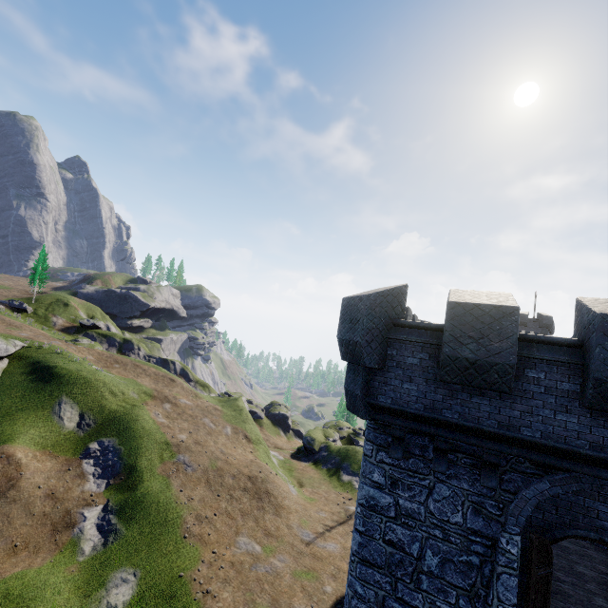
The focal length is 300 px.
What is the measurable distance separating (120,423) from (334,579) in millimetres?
24264

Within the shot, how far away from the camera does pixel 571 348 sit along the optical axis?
20.5 feet

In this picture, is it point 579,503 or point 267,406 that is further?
point 267,406

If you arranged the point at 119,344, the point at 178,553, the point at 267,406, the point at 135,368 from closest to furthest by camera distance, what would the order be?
the point at 178,553 → the point at 135,368 → the point at 119,344 → the point at 267,406

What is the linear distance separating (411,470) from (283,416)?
58.7 m

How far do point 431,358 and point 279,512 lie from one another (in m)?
26.0

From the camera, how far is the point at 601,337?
5.61 metres

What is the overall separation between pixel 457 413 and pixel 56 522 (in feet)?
93.7

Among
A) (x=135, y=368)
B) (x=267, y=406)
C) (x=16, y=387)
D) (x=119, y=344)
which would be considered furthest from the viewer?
(x=267, y=406)

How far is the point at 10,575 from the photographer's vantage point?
1734 centimetres

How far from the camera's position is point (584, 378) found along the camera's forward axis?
5.94 meters

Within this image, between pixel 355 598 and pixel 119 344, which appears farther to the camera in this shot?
pixel 119 344

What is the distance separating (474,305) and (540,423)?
269 cm

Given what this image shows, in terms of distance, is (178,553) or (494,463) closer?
(494,463)

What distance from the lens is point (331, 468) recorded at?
39.5 m

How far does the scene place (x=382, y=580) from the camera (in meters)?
7.43

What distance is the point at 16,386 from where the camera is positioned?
3039 centimetres

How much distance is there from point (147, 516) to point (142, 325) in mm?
59712

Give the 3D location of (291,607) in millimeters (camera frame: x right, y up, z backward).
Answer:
(-751, -17785, -17812)

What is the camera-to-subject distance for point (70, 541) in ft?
67.2

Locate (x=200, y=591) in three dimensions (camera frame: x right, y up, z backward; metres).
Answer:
(-6.10, -17.00, -17.98)

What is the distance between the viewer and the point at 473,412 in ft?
22.1

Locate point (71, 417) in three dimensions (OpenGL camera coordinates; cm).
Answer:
(-2291, -1120, -2998)
